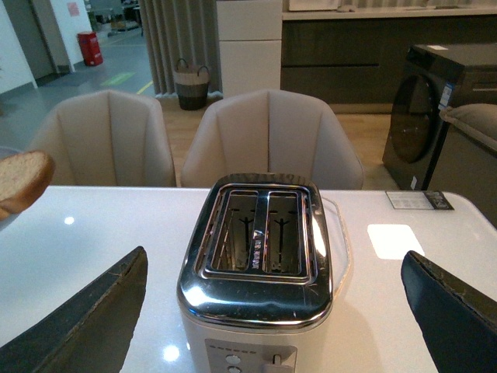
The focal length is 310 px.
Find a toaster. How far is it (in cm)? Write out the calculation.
Location: (254, 291)
Edge pixels: (180, 273), (331, 273)
Span in the image = 331 - 180 = 151 px
True span: about 15.1 cm
Depth = focal length * true span / span in the image = 310 * 15.1 / 151 = 31.0 cm
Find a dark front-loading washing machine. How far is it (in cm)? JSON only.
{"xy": [454, 74], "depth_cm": 153.3}
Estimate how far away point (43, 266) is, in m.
0.574
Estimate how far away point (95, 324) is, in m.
0.071
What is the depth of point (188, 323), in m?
0.289
